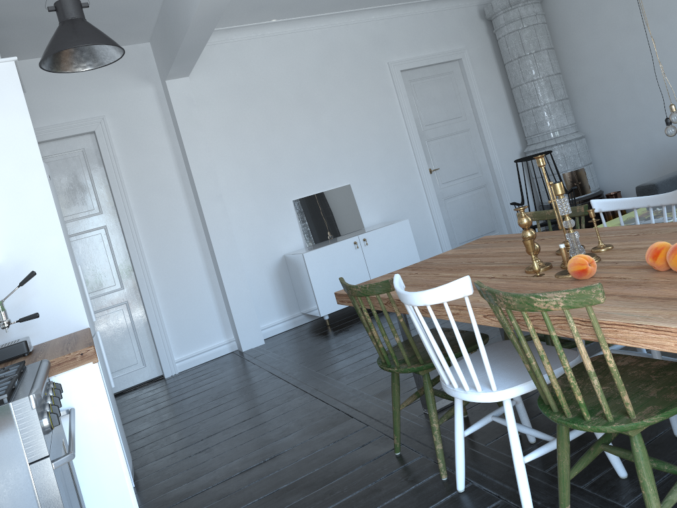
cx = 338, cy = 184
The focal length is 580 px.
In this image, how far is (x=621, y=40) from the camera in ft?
21.0

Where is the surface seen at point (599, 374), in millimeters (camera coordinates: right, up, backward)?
(807, -585, -1797)

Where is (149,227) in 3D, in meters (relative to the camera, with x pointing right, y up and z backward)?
(-1.77, -0.40, -5.44)

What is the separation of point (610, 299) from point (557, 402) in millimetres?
349

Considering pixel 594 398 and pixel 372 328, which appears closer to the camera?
pixel 594 398

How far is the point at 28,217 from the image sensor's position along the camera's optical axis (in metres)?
3.04

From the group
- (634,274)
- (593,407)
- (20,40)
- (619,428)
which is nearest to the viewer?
(619,428)

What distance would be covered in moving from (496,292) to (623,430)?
1.49ft

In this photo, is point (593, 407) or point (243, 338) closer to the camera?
point (593, 407)

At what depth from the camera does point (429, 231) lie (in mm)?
6694

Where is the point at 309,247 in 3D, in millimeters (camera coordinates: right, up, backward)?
(-432, -938, -8744)

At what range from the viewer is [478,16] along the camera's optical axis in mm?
7410

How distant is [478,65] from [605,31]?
1.48 m

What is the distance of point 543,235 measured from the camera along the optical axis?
2867 mm

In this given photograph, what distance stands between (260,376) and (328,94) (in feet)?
10.3

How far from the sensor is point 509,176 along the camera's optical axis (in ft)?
23.9

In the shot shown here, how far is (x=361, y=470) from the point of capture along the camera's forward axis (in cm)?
256

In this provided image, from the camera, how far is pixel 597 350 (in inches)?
123

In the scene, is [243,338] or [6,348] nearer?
[6,348]

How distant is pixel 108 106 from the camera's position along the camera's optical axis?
5.43 metres

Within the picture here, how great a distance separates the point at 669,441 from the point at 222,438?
2357mm

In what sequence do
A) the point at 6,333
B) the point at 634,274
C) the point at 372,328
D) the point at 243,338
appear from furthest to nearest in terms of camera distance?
the point at 243,338 → the point at 6,333 → the point at 372,328 → the point at 634,274

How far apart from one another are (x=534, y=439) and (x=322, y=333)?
308cm
